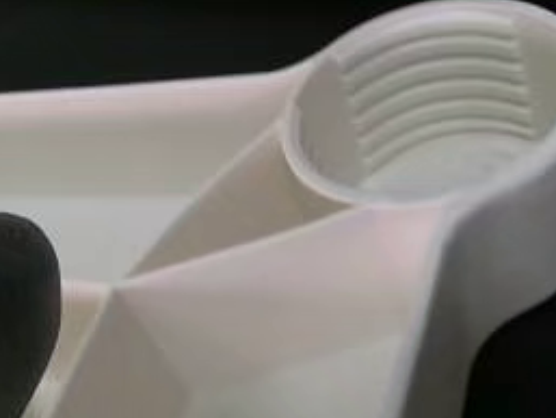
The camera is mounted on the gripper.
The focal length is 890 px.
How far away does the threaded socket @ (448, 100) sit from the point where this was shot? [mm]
That's 182 millimeters.
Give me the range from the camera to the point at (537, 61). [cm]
About 17.0 centimeters.
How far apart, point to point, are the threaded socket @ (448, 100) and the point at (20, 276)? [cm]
roughly 11.2 centimeters
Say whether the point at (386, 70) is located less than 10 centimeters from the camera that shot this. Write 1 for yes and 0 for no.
0
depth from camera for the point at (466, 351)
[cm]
Roughly 15.5 centimeters.
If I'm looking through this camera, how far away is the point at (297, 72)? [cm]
The point at (297, 72) sits about 17.8 centimeters away.
